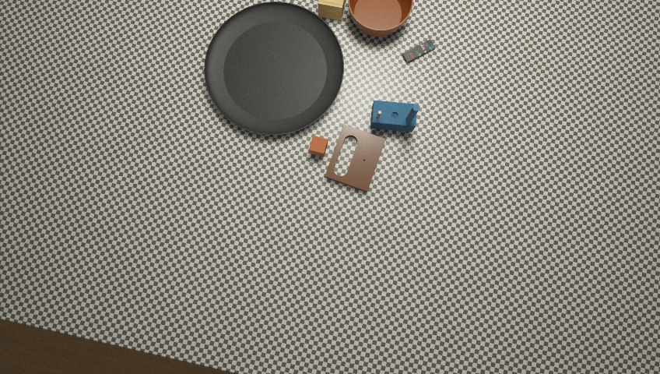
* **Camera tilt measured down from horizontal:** 82°
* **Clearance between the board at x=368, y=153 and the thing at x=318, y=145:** 1.5 cm
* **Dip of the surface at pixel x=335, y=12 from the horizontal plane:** 90°
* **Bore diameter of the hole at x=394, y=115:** 1.3 cm
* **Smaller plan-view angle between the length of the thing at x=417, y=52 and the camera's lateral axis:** 29°
